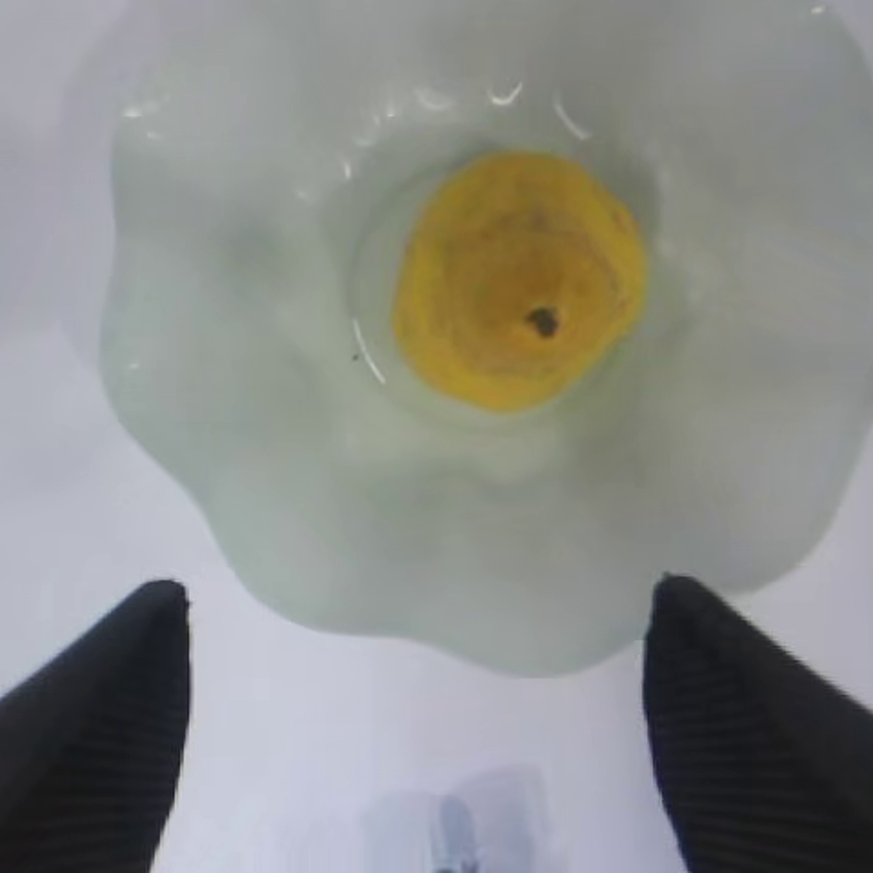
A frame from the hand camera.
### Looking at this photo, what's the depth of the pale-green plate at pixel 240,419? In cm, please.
29

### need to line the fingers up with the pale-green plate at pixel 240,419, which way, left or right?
left

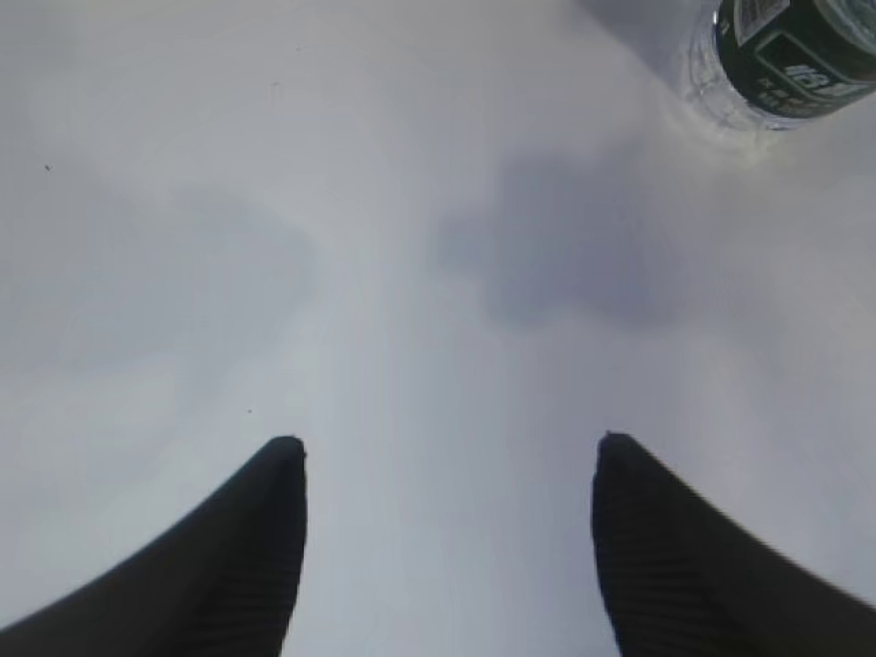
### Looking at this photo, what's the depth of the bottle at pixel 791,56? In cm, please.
20

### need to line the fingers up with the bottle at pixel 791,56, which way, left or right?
right

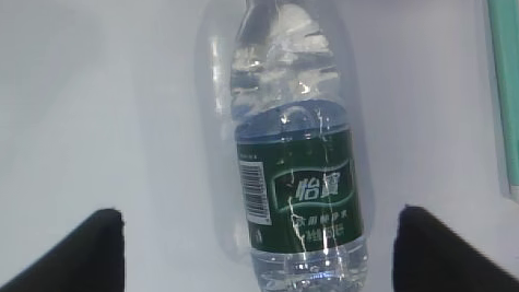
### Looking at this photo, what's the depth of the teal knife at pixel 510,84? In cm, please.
31

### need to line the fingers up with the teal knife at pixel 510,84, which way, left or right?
right

